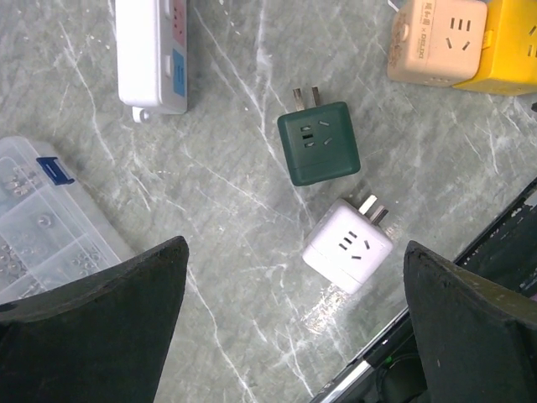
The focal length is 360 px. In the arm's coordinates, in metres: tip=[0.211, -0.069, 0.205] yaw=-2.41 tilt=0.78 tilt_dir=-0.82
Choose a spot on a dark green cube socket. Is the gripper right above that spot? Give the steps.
Dark green cube socket: at (317, 136)
Spot straight below the gripper: (308, 199)
Error right in the image ~ 0.008 m
Error up in the image ~ 0.056 m
Image right, in the arm's axes = (cos(yaw), sin(yaw)) = (cos(-2.41), sin(-2.41)) = (-0.744, -0.668)
Image up, in the arm's axes = (-sin(yaw), cos(yaw)) = (0.668, -0.744)
Move = error right * image right + error up * image up = 0.008 * (-0.744, -0.668) + 0.056 * (0.668, -0.744) = (0.031, -0.047) m
New position = tip + move = (0.211, -0.069) + (0.031, -0.047) = (0.242, -0.116) m
Distance to move = sqrt(0.031**2 + (-0.047)**2) = 0.056 m
Lined up (within 0.02 m)? 0.056 >= 0.02, so no
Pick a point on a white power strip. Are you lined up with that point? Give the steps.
White power strip: at (152, 33)
Spot straight below the gripper: (308, 199)
Error right in the image ~ -0.108 m
Error up in the image ~ 0.124 m
Image right, in the arm's axes = (cos(yaw), sin(yaw)) = (cos(-2.41), sin(-2.41)) = (-0.744, -0.668)
Image up, in the arm's axes = (-sin(yaw), cos(yaw)) = (0.668, -0.744)
Move = error right * image right + error up * image up = -0.108 * (-0.744, -0.668) + 0.124 * (0.668, -0.744) = (0.163, -0.020) m
New position = tip + move = (0.211, -0.069) + (0.163, -0.020) = (0.374, -0.089) m
Distance to move = sqrt(0.163**2 + (-0.020)**2) = 0.164 m
Lined up (within 0.02 m)? 0.164 >= 0.02, so no
